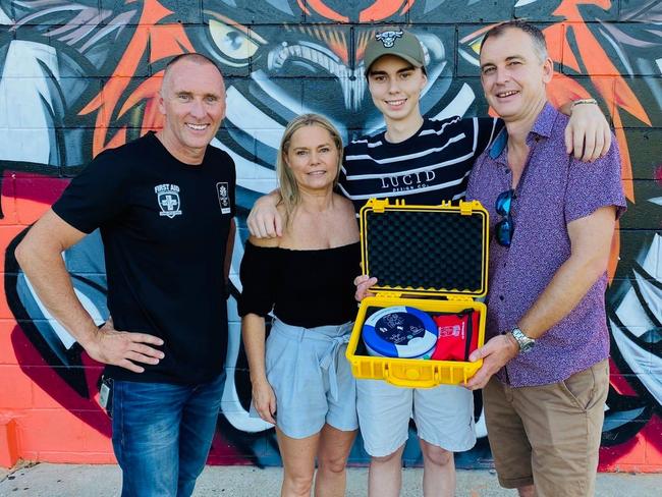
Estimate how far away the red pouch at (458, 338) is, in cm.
195.8
